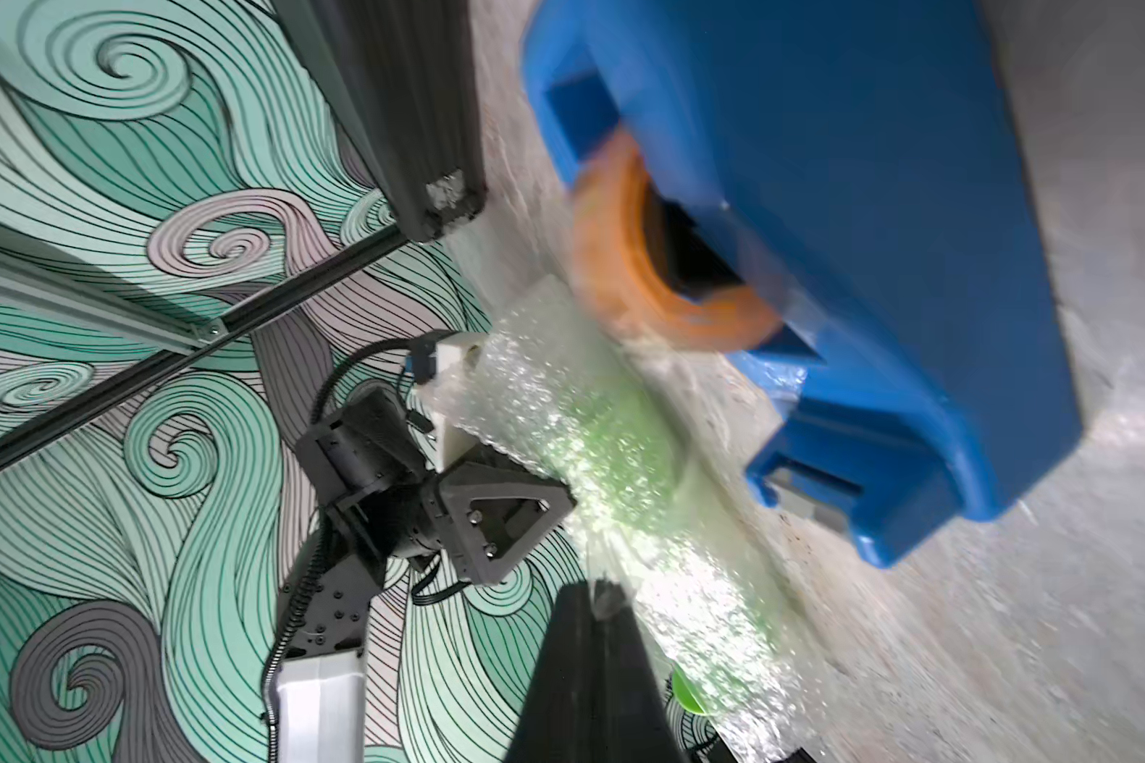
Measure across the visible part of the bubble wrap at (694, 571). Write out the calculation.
Actual span ≈ 24.7 cm
Endpoints: (489, 337), (815, 709)
Span in pixels = √((815 − 489)² + (709 − 337)²) = 495 px
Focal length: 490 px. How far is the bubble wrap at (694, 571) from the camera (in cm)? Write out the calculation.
Distance from the camera = focal length × actual span ÷ span in pixels = 490 × 24.7 ÷ 495 = 24.5 cm
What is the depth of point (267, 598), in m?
0.68
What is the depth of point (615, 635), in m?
0.08
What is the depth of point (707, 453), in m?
0.25
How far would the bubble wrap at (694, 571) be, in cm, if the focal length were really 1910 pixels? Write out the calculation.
Distance from the camera = focal length × actual span ÷ span in pixels = 1910 × 24.7 ÷ 495 = 95.3 cm
